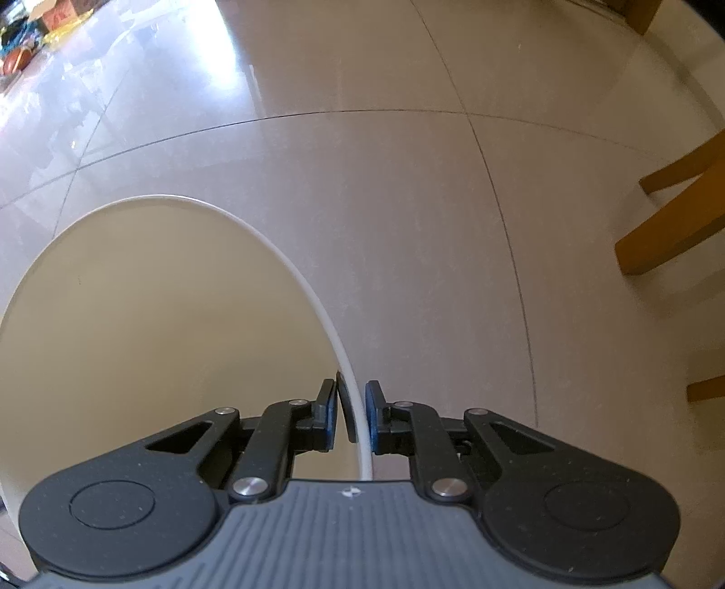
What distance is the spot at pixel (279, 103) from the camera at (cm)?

46.5

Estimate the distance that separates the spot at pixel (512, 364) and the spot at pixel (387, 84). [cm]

48.6

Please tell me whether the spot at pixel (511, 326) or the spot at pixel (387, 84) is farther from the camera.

spot at pixel (387, 84)

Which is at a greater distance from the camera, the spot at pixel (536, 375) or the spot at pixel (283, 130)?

spot at pixel (283, 130)

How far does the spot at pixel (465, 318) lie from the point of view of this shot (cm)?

38.7

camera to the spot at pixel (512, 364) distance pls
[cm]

37.5

